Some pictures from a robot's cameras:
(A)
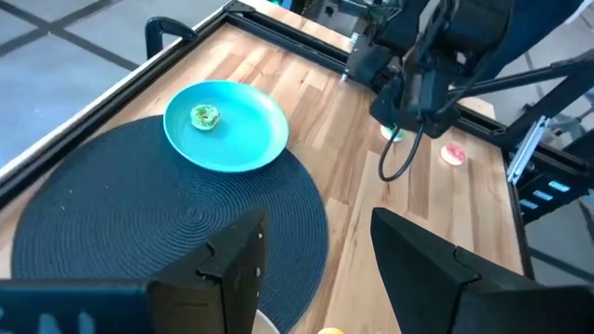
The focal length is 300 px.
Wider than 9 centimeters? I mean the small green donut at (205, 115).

no

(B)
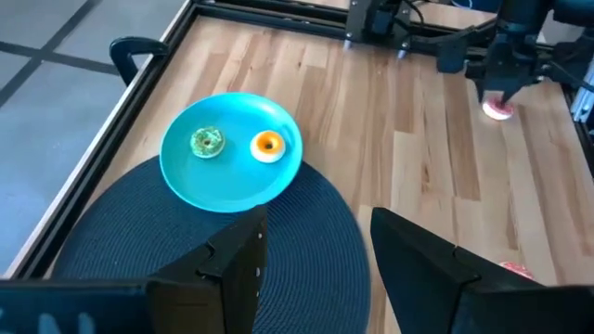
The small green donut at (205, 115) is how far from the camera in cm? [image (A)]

Looks like 51.0 centimeters.

